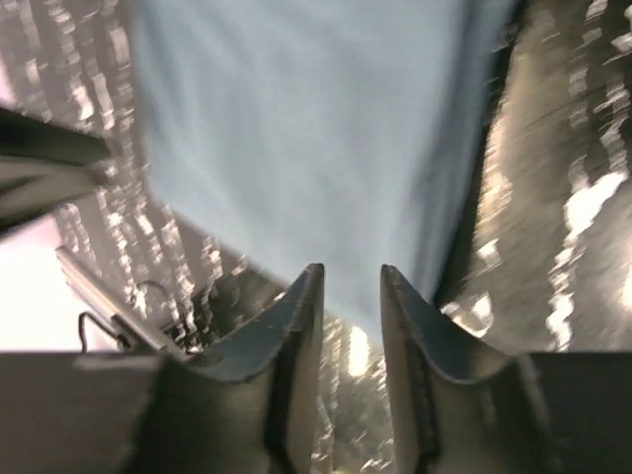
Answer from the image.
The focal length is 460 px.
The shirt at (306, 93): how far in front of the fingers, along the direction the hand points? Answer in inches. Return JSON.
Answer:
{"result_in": 4.0}
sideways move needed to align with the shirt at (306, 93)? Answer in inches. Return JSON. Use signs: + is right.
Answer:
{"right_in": -0.9}
